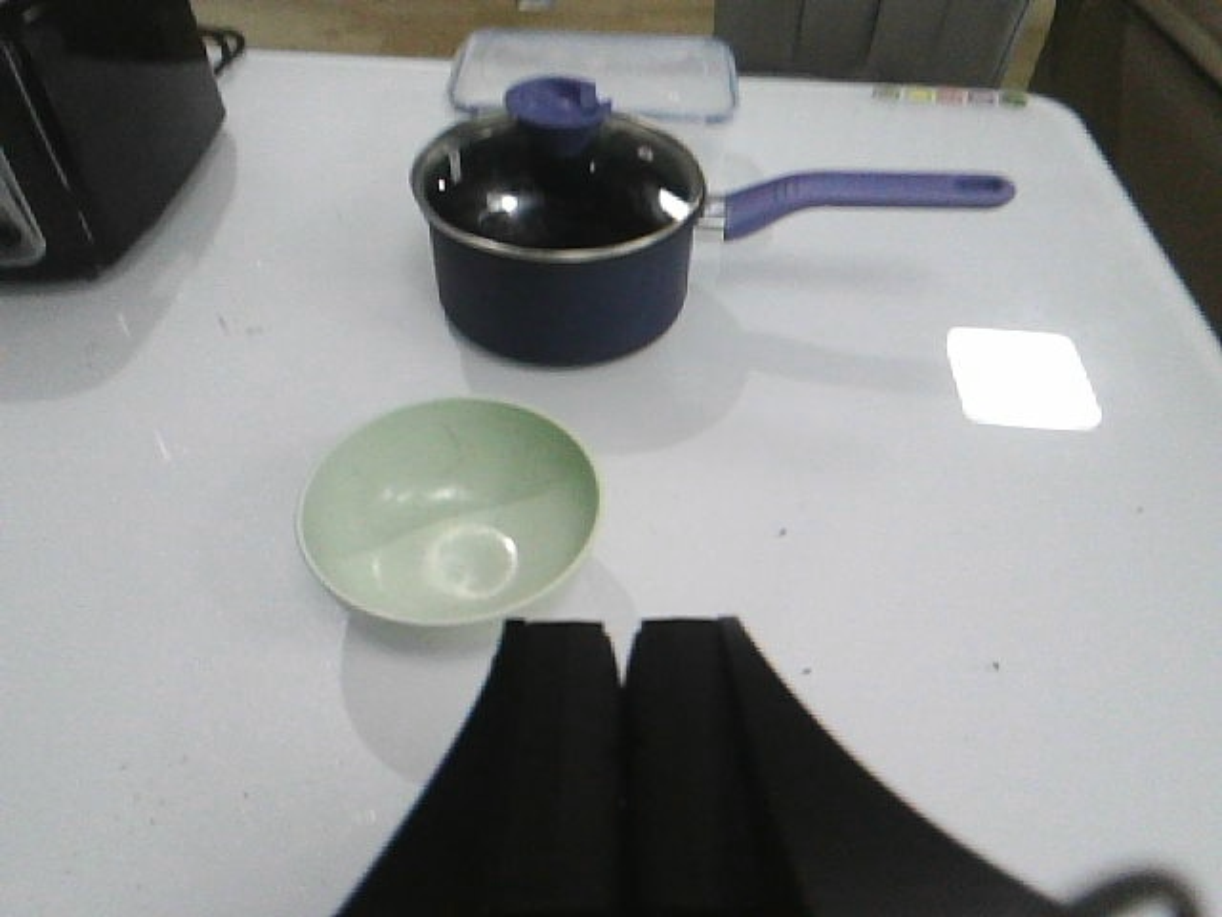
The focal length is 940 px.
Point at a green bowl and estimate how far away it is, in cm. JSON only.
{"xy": [451, 511], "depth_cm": 49.4}
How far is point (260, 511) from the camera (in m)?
0.49
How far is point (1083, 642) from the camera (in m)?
0.45
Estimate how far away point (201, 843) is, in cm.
37.3
